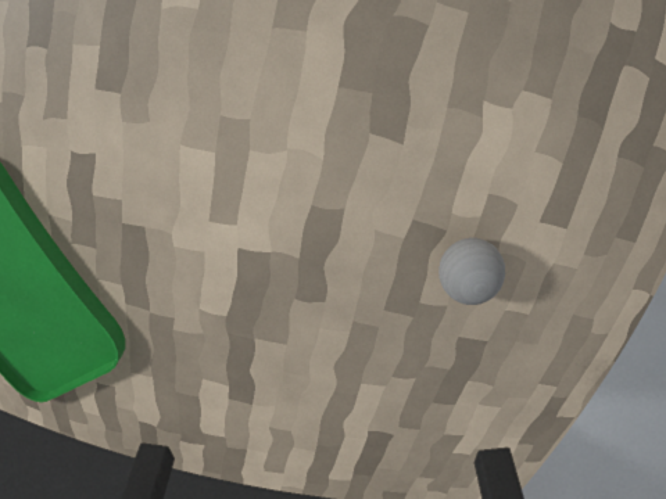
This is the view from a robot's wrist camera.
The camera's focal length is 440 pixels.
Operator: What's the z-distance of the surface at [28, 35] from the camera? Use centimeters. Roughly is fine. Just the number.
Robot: 21
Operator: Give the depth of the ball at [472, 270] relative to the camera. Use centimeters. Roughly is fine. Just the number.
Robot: 23
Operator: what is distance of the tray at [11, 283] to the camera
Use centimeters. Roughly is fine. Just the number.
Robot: 29
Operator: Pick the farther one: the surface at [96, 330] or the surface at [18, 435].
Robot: surface at [18, 435]
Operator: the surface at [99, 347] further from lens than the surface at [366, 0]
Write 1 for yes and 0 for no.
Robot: 1
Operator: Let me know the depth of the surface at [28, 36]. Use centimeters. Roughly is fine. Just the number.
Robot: 21
